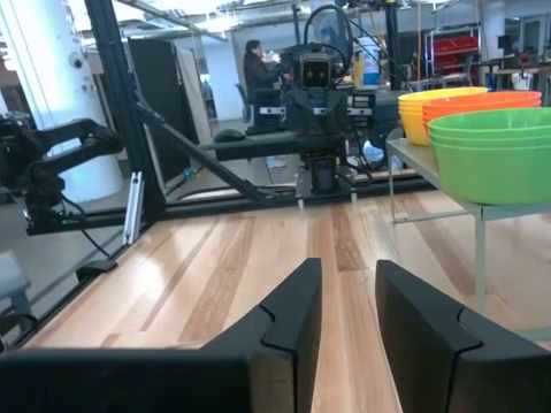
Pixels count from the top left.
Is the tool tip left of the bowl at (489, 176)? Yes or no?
yes
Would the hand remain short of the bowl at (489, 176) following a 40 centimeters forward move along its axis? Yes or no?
no
